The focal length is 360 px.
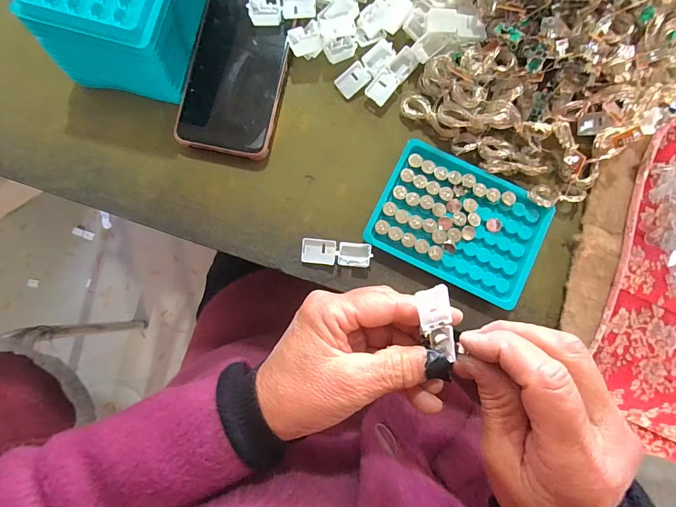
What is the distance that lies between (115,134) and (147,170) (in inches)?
1.70

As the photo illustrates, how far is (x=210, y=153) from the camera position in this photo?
30.0 cm

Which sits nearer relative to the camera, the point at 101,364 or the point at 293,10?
the point at 293,10

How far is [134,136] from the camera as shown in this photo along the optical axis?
0.305 metres

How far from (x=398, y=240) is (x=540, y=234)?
0.115m

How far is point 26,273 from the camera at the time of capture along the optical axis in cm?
98.4

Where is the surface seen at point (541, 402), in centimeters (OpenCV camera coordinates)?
(9.5, 6.9, 16.9)

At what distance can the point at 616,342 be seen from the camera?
284 mm

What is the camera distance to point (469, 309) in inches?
11.68

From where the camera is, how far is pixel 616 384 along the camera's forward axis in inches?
11.18

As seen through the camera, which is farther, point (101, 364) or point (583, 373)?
point (101, 364)

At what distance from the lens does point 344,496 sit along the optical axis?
24.6 centimetres

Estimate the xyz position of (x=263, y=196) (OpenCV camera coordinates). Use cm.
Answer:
(-6.2, -4.7, 30.3)

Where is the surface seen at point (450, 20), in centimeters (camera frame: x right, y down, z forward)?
(9.1, -18.9, 29.3)

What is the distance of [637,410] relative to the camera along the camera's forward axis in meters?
0.295

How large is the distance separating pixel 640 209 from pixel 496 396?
223 millimetres

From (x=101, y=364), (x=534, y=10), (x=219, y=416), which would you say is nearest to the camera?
(x=219, y=416)

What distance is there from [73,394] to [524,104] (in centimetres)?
66.1

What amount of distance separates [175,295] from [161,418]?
835 millimetres

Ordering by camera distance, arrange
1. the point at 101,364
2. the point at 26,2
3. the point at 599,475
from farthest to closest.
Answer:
the point at 101,364, the point at 26,2, the point at 599,475

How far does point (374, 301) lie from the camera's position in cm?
22.3

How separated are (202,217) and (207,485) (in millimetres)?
190

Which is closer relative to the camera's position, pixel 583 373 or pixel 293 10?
pixel 583 373
